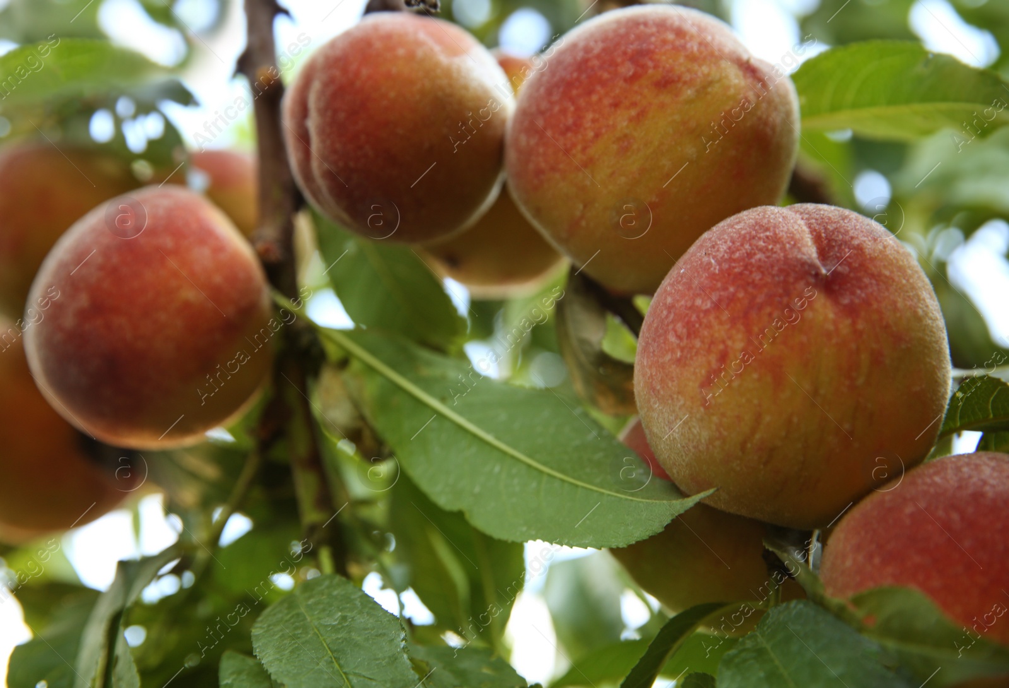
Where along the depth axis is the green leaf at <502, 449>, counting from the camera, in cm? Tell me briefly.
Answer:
The camera sees the green leaf at <502, 449> at a depth of 32.3 centimetres.
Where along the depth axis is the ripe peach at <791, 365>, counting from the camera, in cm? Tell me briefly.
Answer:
The camera sees the ripe peach at <791, 365> at a depth of 26.5 centimetres.
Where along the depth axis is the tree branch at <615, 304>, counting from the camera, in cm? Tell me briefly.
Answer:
The camera sees the tree branch at <615, 304> at a depth of 35.0 centimetres.
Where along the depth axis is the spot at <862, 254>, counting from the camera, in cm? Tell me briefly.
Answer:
The camera sees the spot at <862, 254> at a depth of 27.4 centimetres.
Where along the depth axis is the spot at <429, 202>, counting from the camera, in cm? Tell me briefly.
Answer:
The camera sees the spot at <429, 202> at a depth of 35.3 centimetres.
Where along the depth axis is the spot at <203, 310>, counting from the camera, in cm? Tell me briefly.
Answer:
The camera sees the spot at <203, 310> at a depth of 35.0 centimetres.
